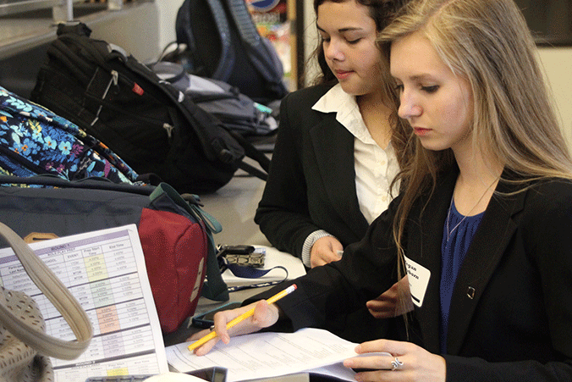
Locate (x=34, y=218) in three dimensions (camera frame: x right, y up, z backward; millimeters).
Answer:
(-398, -43, -1198)

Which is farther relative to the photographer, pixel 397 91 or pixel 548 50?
pixel 548 50

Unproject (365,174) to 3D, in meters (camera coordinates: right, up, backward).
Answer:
(0.18, 0.04, -1.66)

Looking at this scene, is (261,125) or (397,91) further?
(261,125)

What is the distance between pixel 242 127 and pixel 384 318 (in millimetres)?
1365

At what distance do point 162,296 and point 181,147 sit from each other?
0.99 meters

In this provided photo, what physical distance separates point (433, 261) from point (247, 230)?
29.7 inches

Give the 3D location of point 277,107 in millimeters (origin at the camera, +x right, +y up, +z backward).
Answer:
(-40, 381, -3415)

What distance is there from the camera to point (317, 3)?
1.63m

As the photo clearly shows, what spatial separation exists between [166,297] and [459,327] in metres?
0.45

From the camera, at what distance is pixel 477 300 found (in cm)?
108

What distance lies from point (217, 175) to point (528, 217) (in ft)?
4.13

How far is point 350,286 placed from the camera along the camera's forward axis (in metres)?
1.35

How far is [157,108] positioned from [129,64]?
14cm

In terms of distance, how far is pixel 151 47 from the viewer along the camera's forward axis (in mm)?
4261

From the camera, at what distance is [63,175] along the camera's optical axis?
1.60 m

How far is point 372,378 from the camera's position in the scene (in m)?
1.00

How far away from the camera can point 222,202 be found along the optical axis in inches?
85.0

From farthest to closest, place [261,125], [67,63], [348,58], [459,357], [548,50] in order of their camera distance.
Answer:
[548,50]
[261,125]
[67,63]
[348,58]
[459,357]

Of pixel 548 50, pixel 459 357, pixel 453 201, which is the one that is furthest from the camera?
pixel 548 50

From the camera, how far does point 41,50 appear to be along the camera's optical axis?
2.25 m

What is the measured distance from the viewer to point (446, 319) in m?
1.18

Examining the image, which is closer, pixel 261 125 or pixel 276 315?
pixel 276 315
